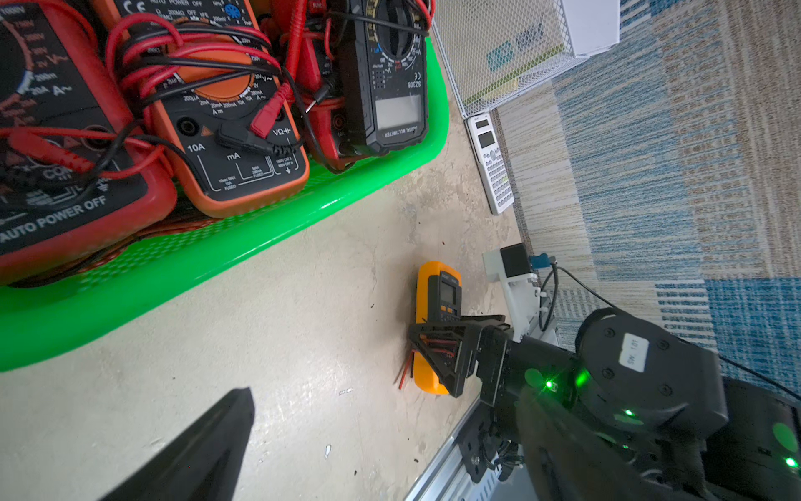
End effector frame, image vertical: up or down toward the black meter @ (x=379, y=53)?
up
What horizontal-and-vertical displacement aligns the gripper with the red meter @ (x=56, y=87)?
left 14.4 centimeters / up 9.0 centimeters
Before grasping the orange multimeter @ (x=438, y=277), should you move the gripper right?
yes
What's the along-axis gap between the gripper tips and the red meter @ (x=56, y=87)?
7.5 centimeters
How big is the sideways gap from the hand to the black meter @ (x=379, y=53), and which way?
left 0.5 centimeters
Where along the depth axis is the black meter @ (x=379, y=53), counting from the camera?
17.5 centimeters
From where this photo was taken, how far away is the orange multimeter @ (x=438, y=277)?
33.3 centimeters
